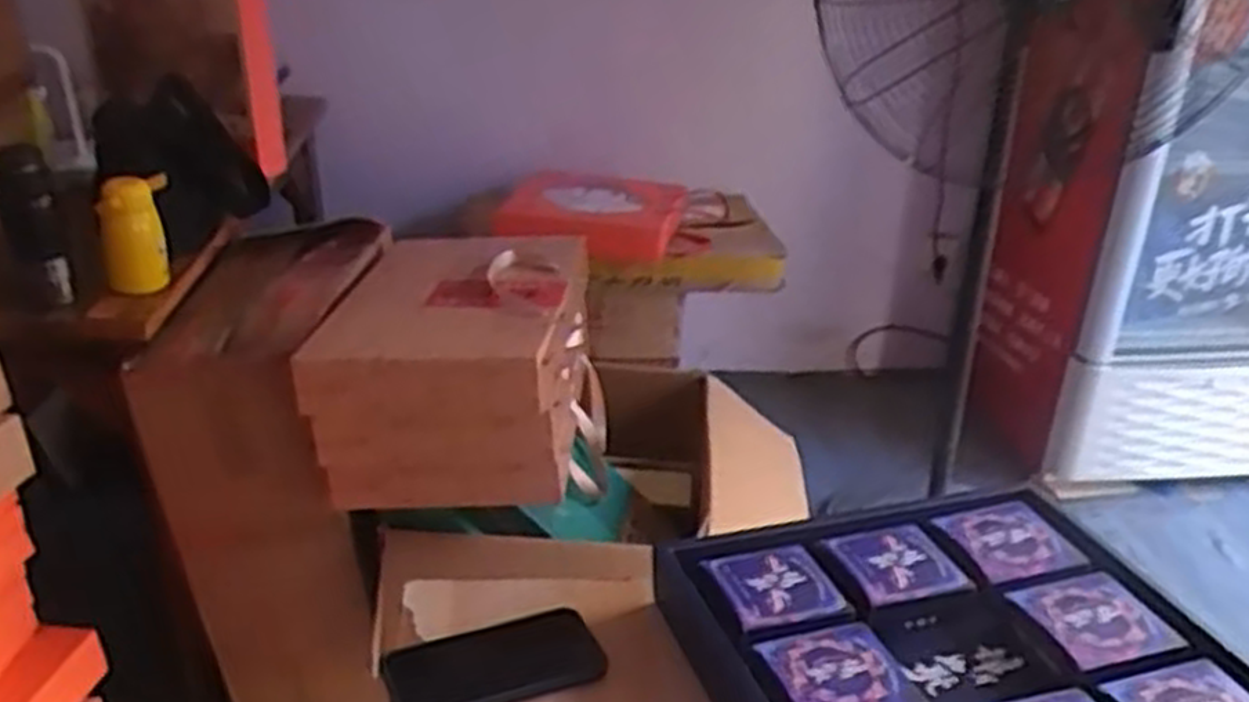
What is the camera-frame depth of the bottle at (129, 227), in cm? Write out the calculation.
Edges: (130, 176), (134, 296)
Physical size parallel to the image plane ≈ 16.3 cm
Size in the image = sqrt((134 - 130)^2 + (296 - 176)^2) = 120 px
Focal length ≈ 1090 px
Depth = focal length * physical size / size in the image = 1090 * 16.3 / 120 = 148.1 cm
